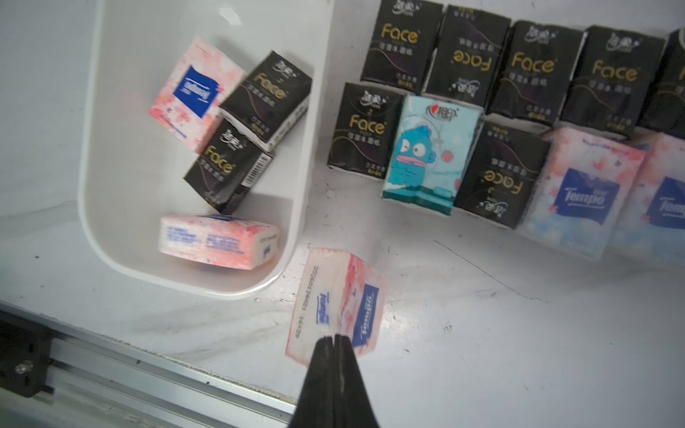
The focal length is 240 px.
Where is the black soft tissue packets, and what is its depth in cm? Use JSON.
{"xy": [400, 44], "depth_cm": 18.0}
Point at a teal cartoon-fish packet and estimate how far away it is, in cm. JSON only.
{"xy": [426, 156], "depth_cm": 17.2}
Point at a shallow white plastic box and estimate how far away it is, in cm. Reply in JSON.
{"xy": [89, 148], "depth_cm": 17.5}
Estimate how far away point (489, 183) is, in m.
0.175
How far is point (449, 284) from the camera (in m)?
0.202
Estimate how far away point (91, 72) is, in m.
0.171
